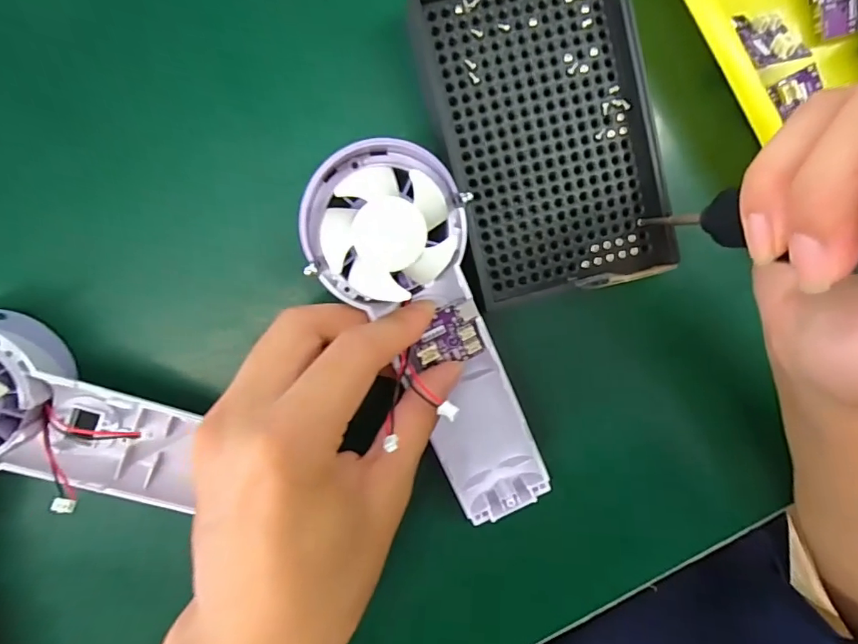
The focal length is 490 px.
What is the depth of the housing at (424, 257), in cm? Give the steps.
Endpoints: (364, 139), (475, 525)
Actual size ≈ 17.2 cm
Size in pixels = √((475 − 364)² + (525 − 139)²) = 402 px
Depth = focal length × actual size / size in pixels = 490 × 17.2 / 402 = 21.0 cm
